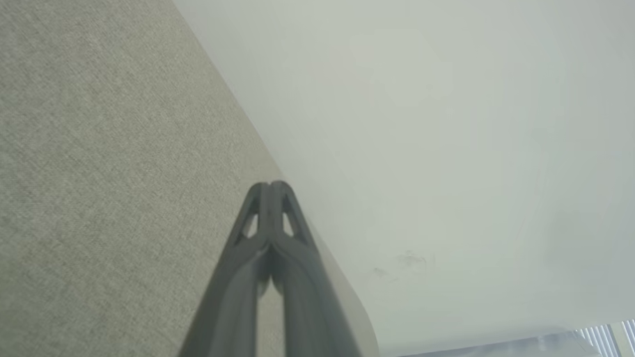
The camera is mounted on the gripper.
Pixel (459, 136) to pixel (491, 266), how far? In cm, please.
Around 44.9 centimeters.
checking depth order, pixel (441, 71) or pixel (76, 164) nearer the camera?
Pixel (76, 164).
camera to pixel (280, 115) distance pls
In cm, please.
Around 66.0 centimeters.
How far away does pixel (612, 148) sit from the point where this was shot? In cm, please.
Around 70.4 centimeters.
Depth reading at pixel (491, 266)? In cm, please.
Around 95.0 centimeters.
